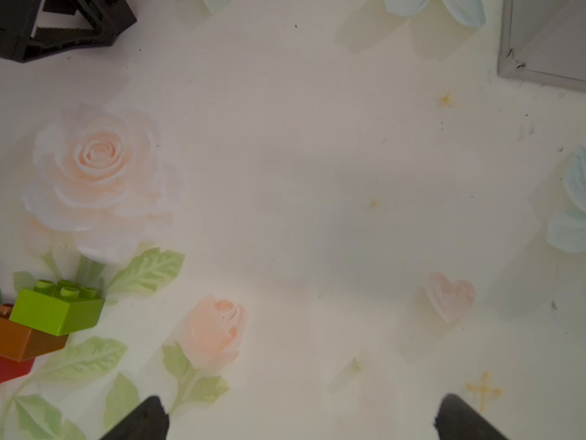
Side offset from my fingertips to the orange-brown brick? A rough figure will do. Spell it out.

left: seventeen centimetres

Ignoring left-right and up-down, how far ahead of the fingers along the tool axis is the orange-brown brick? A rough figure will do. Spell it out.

six centimetres

